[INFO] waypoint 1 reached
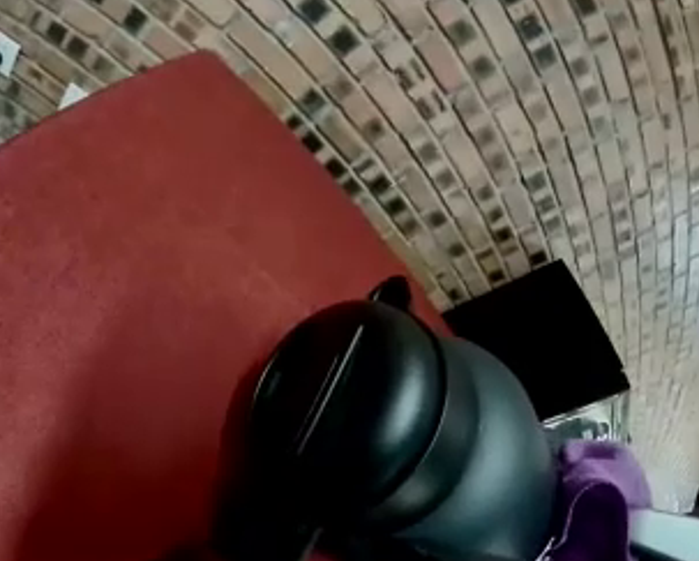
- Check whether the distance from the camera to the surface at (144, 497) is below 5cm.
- no
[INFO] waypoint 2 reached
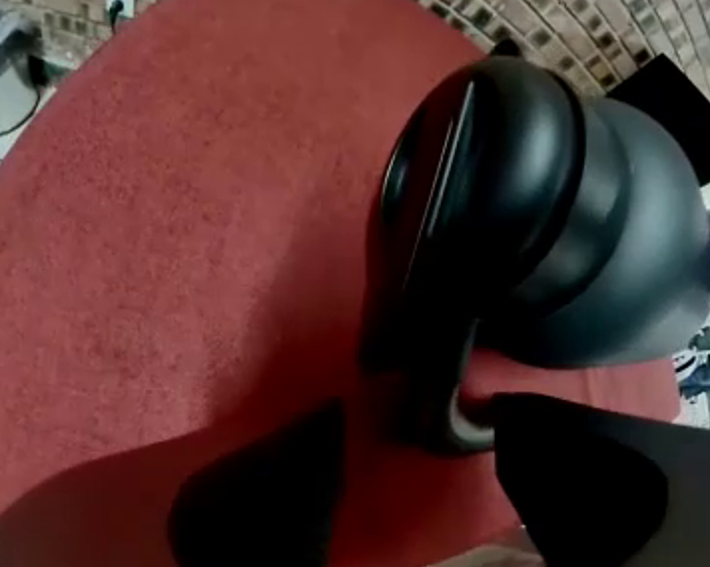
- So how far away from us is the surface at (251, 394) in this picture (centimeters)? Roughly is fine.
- 11cm
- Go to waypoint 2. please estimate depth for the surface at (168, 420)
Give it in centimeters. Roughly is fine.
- 10cm
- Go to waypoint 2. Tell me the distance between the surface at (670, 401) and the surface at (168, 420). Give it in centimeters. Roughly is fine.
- 61cm
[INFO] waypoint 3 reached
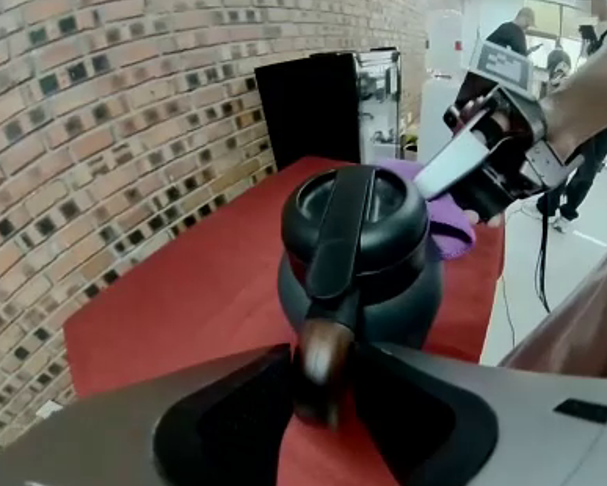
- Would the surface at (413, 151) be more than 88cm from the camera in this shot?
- yes
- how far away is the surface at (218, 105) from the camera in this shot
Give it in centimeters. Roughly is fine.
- 70cm
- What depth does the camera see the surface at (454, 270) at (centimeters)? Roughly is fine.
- 33cm
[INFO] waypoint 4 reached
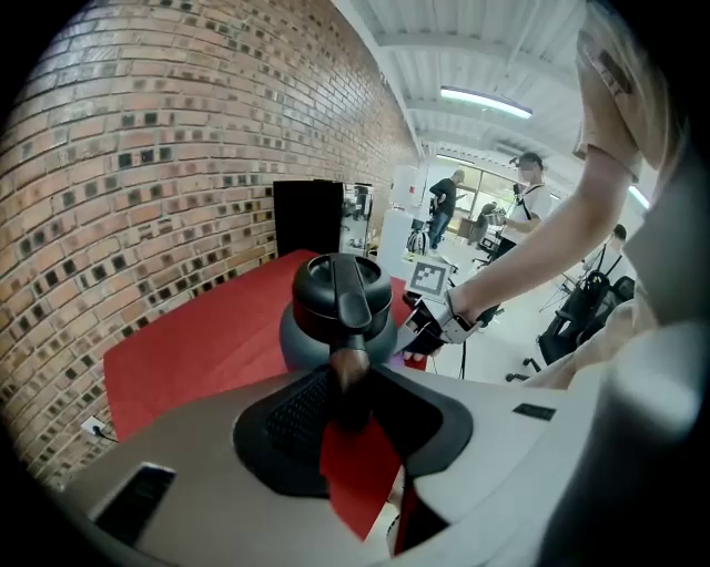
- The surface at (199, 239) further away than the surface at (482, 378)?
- no
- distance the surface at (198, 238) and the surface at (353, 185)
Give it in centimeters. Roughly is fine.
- 68cm
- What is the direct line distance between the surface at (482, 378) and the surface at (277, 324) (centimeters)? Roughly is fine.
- 165cm
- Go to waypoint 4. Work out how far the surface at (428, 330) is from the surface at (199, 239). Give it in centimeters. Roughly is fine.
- 82cm
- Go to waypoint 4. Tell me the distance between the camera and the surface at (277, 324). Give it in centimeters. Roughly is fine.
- 36cm
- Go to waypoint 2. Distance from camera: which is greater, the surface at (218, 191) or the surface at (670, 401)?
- the surface at (670, 401)
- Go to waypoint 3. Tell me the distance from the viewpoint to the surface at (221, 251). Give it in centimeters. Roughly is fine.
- 46cm
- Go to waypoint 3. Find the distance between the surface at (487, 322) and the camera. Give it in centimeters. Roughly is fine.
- 26cm
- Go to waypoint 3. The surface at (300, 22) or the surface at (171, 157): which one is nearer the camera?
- the surface at (171, 157)
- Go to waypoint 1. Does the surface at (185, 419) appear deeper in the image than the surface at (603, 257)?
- no
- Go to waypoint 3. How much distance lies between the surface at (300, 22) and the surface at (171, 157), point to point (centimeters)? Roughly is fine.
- 79cm
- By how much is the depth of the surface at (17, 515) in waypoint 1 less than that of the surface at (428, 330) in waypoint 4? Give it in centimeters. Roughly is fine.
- 21cm
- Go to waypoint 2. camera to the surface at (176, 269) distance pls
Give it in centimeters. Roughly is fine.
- 11cm
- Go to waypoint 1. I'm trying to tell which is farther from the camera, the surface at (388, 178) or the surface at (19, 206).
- the surface at (388, 178)
